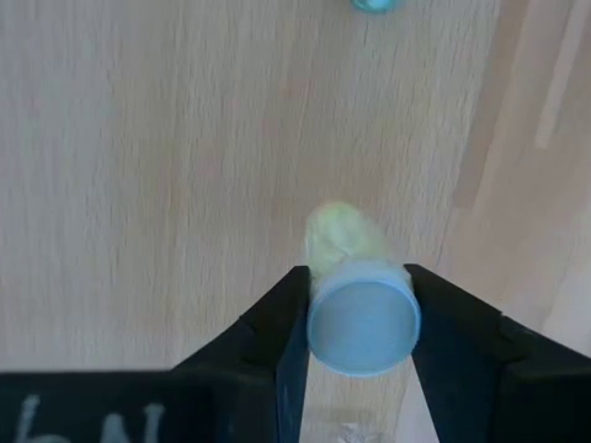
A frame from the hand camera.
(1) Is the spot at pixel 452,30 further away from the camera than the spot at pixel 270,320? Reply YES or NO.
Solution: YES
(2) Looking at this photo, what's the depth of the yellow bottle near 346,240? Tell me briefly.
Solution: Estimated at 144 millimetres.
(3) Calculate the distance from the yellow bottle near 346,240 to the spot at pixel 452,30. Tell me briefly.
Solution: They're about 81 millimetres apart.
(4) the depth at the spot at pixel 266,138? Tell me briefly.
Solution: Around 141 millimetres.
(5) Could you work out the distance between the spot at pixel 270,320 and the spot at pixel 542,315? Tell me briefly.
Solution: 347 millimetres or so.
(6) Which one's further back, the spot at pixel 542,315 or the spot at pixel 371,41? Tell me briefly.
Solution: The spot at pixel 542,315 is further.
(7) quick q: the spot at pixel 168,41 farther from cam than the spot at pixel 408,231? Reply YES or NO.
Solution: NO
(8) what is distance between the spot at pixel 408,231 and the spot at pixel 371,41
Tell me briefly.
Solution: They're about 71 millimetres apart.
